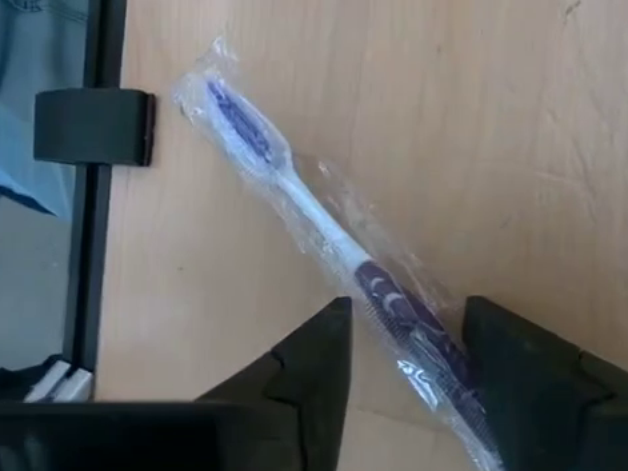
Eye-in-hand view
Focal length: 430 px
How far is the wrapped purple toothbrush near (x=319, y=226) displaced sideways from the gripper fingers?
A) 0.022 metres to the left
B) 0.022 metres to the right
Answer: A
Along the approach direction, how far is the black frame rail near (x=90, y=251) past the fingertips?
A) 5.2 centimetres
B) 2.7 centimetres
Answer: B
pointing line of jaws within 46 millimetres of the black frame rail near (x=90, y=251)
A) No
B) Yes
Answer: A
